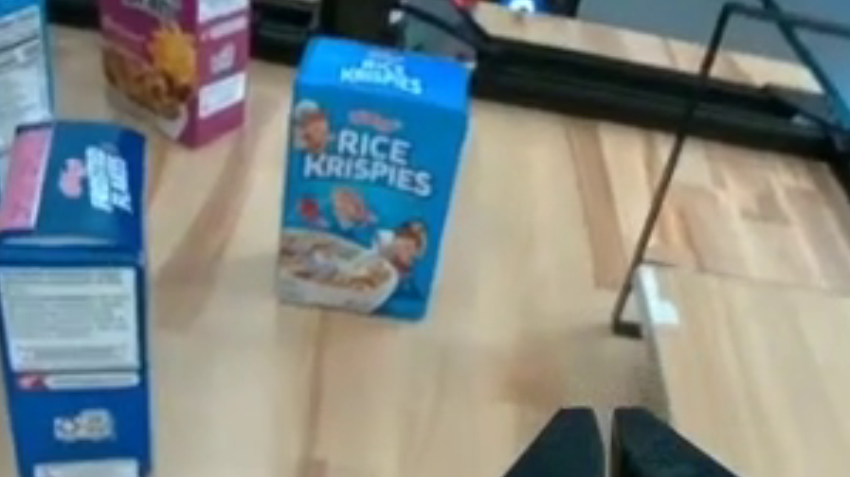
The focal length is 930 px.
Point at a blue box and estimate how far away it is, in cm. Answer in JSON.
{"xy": [379, 120], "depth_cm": 38.9}
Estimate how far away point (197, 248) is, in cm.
46.4
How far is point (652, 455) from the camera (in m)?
0.091
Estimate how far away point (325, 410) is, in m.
0.400
